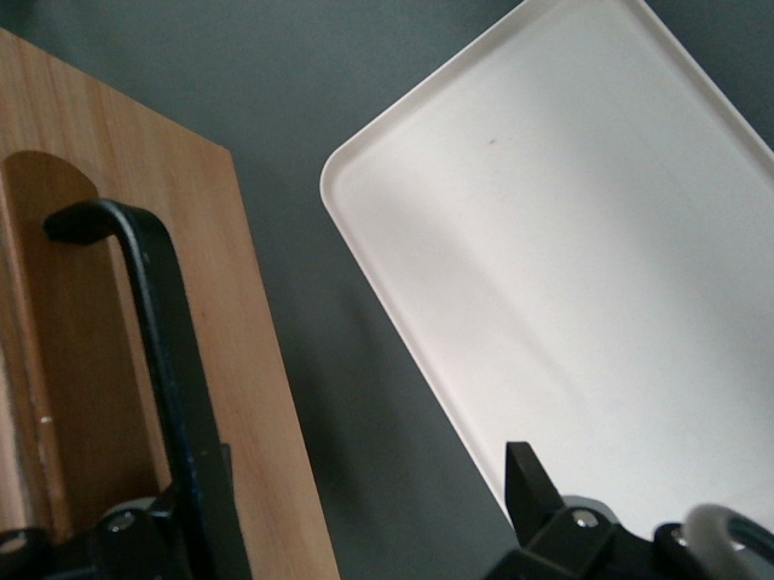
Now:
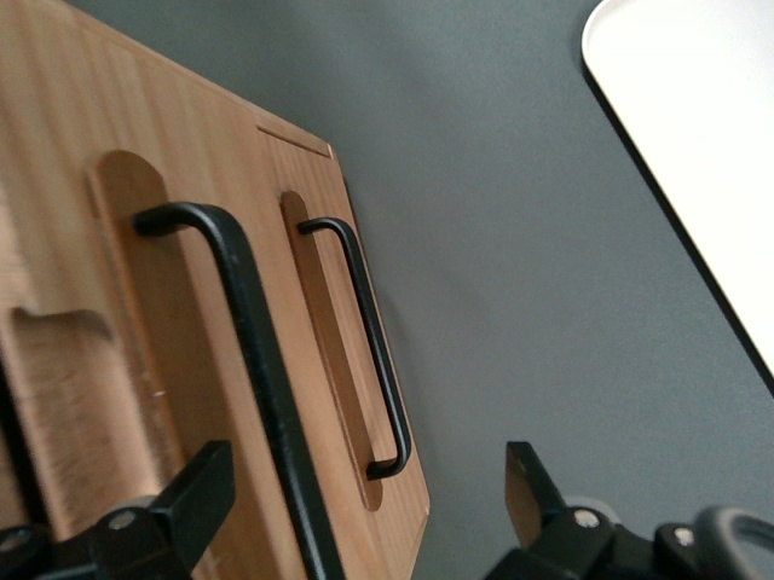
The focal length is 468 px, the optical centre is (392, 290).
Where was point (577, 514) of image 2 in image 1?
on the gripper
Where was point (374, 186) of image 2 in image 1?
hidden
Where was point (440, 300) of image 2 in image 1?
hidden
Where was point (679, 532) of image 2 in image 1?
on the gripper
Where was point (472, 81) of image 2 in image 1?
hidden
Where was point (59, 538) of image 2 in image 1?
on the gripper
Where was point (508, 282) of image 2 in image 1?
hidden
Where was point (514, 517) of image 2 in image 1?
on the gripper
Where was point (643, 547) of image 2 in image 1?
on the gripper
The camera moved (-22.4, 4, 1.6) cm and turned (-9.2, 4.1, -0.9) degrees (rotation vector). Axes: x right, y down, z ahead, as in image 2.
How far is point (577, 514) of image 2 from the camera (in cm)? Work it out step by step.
Match in image 1: it moves with the camera, so can't triangulate
Depth ≈ 9.7 cm
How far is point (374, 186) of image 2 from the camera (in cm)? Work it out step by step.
Match in image 1: hidden, so can't triangulate
Depth ≈ 40.1 cm
